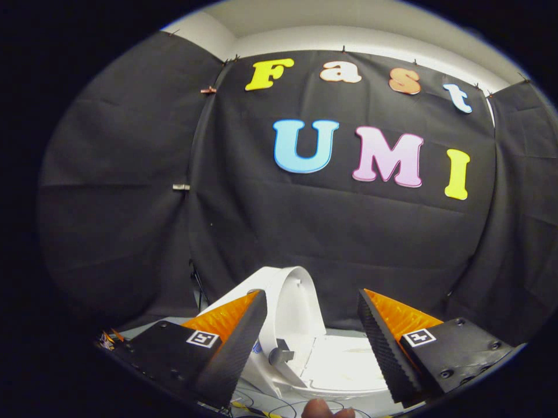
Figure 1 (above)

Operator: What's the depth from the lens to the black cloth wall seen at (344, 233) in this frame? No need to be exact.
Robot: 874 millimeters
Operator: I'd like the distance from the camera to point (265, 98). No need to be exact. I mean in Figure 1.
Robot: 959 millimeters
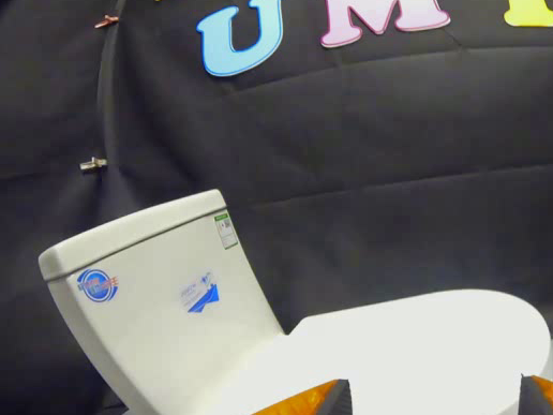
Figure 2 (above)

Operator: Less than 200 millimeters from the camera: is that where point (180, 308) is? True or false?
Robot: False
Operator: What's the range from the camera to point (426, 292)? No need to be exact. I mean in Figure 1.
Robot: 756 millimeters
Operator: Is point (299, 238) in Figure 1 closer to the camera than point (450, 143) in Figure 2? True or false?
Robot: False
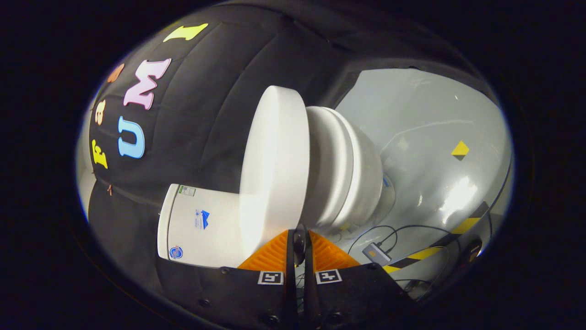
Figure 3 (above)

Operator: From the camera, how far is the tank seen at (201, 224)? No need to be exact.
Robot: 383 millimeters
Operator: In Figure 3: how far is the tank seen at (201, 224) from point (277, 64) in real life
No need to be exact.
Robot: 846 millimeters
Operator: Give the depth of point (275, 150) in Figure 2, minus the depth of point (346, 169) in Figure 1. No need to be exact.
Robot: 152 millimeters
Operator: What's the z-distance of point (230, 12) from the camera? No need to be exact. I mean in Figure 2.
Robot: 1023 millimeters
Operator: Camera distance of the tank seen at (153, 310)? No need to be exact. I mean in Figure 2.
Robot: 450 millimeters
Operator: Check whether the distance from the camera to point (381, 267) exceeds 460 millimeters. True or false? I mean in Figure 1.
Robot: True
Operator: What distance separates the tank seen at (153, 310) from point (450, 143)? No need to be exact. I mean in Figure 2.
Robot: 775 millimeters
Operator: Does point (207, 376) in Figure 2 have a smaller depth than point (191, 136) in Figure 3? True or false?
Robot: True
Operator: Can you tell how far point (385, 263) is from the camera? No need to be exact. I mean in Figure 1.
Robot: 821 millimeters
